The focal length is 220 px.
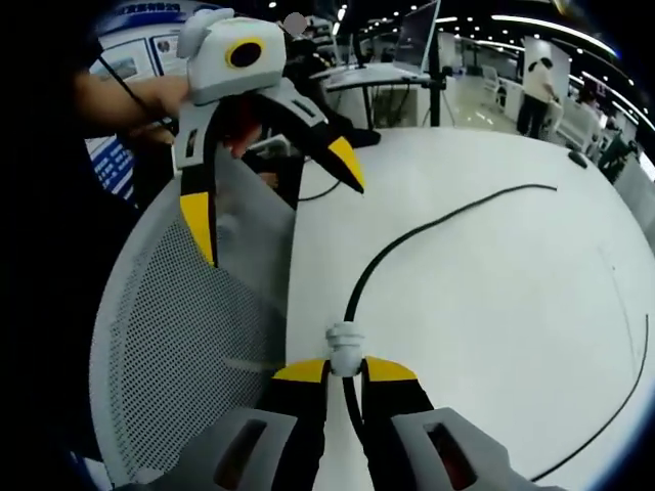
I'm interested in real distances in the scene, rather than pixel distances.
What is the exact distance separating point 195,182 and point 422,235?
258 millimetres

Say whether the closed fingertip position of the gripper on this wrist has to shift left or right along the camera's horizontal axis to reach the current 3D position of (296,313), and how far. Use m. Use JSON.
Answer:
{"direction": "left", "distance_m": 0.050}

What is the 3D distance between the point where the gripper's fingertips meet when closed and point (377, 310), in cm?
10.4

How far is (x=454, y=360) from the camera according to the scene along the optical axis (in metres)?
0.172

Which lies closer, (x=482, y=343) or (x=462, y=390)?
(x=462, y=390)

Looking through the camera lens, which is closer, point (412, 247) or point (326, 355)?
point (326, 355)

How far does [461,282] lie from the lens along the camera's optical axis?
221 millimetres

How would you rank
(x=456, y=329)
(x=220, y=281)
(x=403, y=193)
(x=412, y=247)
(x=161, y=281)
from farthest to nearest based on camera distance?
(x=403, y=193) → (x=412, y=247) → (x=220, y=281) → (x=456, y=329) → (x=161, y=281)

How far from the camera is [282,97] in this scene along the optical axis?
140 millimetres

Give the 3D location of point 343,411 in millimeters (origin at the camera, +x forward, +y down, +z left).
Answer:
(163, 147, -6)

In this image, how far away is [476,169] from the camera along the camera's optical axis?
1.132 feet

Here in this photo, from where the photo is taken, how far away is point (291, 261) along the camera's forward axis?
0.919 ft

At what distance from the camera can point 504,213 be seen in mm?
269

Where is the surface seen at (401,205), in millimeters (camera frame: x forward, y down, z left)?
(311, -74, -97)

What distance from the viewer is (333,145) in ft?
0.526

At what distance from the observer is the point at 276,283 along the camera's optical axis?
276 mm

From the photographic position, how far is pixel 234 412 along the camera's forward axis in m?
0.048

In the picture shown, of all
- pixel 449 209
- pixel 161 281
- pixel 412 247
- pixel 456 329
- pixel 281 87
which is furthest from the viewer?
pixel 449 209

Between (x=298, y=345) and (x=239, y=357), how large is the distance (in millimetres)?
67

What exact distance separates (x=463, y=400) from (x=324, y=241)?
0.834 ft

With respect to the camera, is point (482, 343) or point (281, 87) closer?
point (281, 87)

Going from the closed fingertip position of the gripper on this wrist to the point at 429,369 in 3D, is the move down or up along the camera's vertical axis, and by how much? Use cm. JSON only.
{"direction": "down", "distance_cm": 4.9}

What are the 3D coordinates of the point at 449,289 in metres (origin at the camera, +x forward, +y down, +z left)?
(0.219, 0.041, -0.127)

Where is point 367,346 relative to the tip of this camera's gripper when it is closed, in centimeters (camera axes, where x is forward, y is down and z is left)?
(7.4, 3.0, -2.7)

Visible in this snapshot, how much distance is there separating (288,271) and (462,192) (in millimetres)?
305

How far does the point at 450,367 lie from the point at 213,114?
29.7cm

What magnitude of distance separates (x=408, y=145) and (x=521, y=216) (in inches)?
11.18
